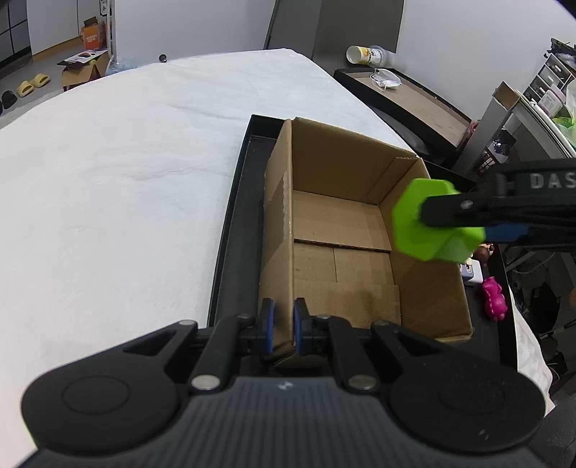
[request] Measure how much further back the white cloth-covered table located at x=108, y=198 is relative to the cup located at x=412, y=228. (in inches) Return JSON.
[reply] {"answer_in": 3.9}
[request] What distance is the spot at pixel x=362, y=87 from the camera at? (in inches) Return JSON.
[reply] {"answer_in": 21.3}
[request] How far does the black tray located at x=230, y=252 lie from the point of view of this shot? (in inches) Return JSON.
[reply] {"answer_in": 10.2}
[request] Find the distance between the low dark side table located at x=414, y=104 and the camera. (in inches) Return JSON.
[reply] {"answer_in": 25.6}
